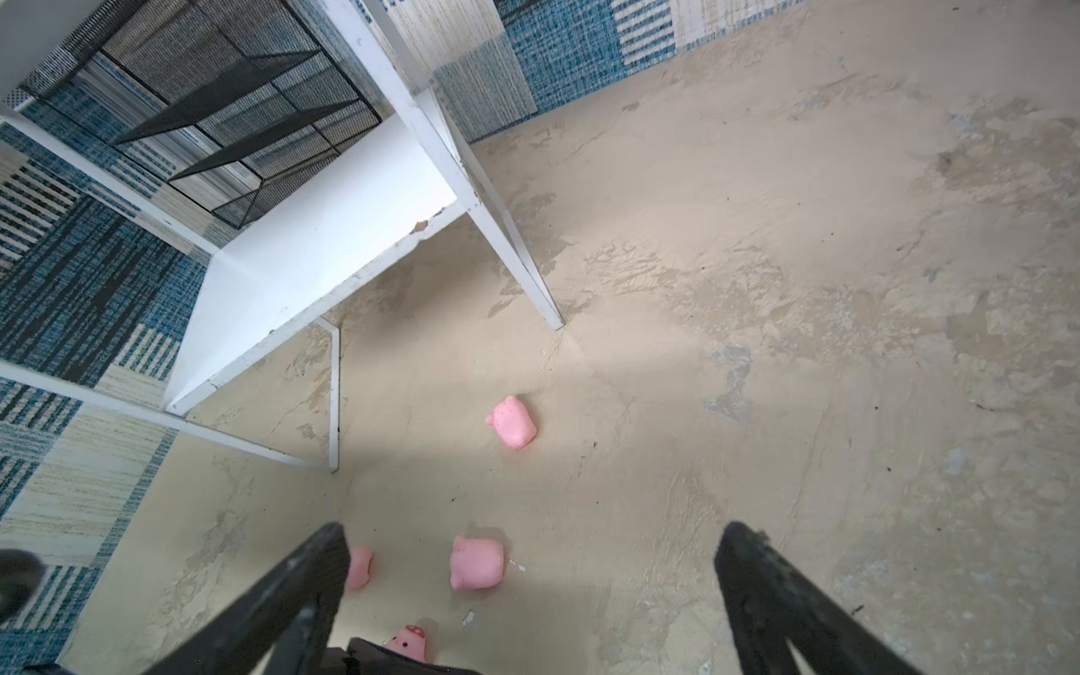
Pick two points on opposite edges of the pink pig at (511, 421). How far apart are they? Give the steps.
True size ≈ 3.9 cm
Edges: (497, 405), (529, 441)
Apparent size = sqrt((529 - 497)^2 + (441 - 405)^2) = 48 px
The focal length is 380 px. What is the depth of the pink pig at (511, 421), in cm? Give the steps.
Distance = focal length * true size / apparent size = 380 * 3.9 / 48 = 30.9 cm
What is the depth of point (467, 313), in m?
0.438
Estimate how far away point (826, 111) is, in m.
0.357
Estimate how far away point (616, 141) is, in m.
0.469
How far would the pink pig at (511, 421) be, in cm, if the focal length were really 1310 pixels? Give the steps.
Distance = focal length * true size / apparent size = 1310 * 3.9 / 48 = 106.4 cm
